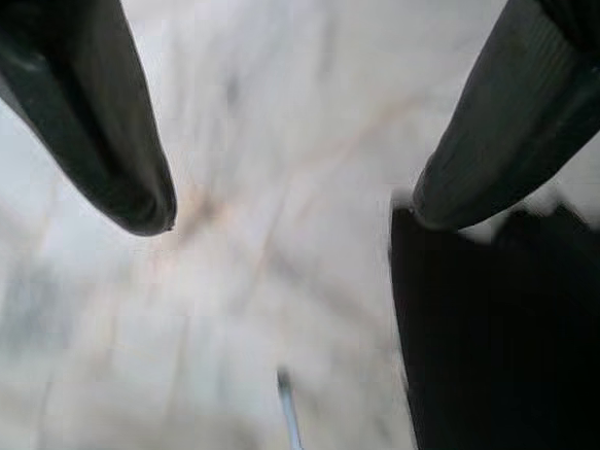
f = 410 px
How far is the floor at x=273, y=223 from me, looking through this camera?
77.3 centimeters

Is the point at x=112, y=389 farther from the camera than the point at x=50, y=202, or is it the other way around?
the point at x=112, y=389

Where along the depth axis is the point at x=16, y=202, counting from the camera?
75.8 centimeters

Find the distance between the point at x=50, y=202 and the point at x=8, y=359.
37.5 centimeters

Give the depth of the point at x=142, y=252 relative to the camera.
78.1 centimeters

Looking at this photo, what's the depth of the point at x=134, y=383?
88.0 centimeters

How far is the floor at x=273, y=223 from the point at x=112, y=389?
52.7 centimeters

